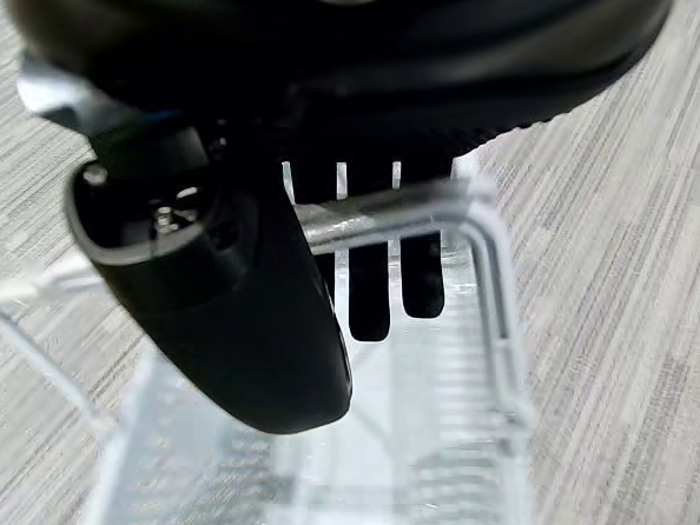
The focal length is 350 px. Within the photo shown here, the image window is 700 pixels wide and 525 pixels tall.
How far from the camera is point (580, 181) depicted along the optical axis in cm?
78.0

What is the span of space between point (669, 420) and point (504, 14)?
0.73 metres

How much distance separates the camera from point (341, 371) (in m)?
0.09

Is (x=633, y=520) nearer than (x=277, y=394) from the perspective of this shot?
No

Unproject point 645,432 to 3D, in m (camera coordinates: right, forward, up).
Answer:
(0.443, 0.531, -0.256)

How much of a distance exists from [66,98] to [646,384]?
0.76 meters

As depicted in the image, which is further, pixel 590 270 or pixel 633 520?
pixel 590 270

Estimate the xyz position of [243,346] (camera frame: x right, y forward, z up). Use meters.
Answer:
(-0.020, 0.066, -0.016)

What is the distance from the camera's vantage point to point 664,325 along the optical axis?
1.991ft

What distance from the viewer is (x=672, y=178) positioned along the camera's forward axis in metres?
0.75

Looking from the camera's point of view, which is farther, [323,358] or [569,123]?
[569,123]

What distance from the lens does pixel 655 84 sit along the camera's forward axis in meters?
0.89

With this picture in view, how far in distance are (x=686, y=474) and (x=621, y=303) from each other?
0.27 meters

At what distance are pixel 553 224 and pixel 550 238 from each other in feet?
0.12

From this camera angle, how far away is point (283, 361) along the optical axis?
0.07 metres

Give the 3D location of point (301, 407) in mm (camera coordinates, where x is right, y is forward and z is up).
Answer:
(-11, 81, -33)

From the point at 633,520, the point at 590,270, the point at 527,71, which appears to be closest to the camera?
the point at 527,71

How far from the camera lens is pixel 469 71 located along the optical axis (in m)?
0.05

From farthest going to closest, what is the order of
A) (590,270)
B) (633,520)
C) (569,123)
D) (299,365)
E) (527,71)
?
(569,123)
(590,270)
(633,520)
(299,365)
(527,71)

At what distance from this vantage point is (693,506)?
0.47 metres

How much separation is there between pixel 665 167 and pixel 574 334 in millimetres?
453

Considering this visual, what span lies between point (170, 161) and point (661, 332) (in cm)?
78.9

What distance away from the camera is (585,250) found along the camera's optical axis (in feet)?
2.29
